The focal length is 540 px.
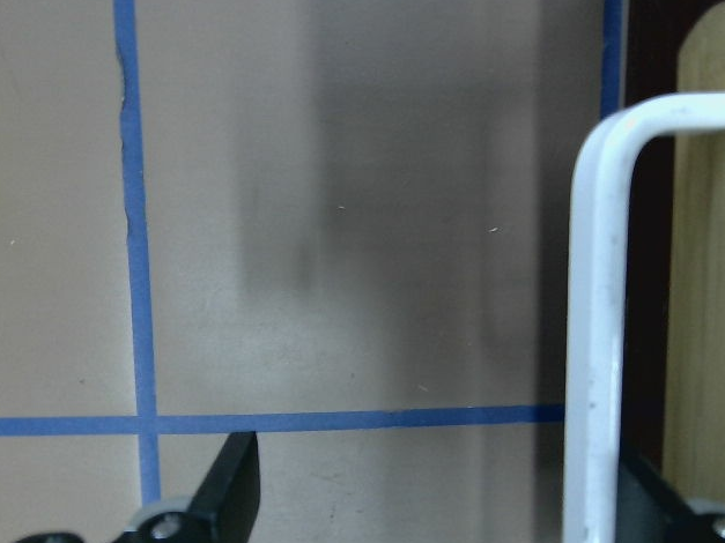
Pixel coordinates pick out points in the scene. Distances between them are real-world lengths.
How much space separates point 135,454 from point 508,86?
0.270 meters

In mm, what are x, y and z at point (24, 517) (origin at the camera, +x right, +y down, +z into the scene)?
(-176, 128, 279)

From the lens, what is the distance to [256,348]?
0.912 ft

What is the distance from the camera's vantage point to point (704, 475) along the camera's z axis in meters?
0.167

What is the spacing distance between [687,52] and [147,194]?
238mm

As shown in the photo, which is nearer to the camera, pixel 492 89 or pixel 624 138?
pixel 624 138

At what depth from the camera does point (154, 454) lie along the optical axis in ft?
0.920

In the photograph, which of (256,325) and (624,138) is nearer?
(624,138)

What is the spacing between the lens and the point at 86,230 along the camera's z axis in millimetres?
265

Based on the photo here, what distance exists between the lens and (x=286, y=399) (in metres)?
0.282

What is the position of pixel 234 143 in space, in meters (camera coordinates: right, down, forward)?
(-0.063, -0.063, 0.265)

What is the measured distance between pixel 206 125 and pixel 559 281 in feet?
0.649

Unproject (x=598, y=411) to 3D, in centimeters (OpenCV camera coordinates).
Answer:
(6.1, 3.6, 13.8)

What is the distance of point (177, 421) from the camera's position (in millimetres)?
279

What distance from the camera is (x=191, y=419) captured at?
0.917ft

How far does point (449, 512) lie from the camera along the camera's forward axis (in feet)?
0.968

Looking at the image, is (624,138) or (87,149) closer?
(624,138)

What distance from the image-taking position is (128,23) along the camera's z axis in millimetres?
256

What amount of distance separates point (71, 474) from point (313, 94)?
0.232 m

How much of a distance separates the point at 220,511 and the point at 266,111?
0.200 meters

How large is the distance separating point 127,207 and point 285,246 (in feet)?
0.259
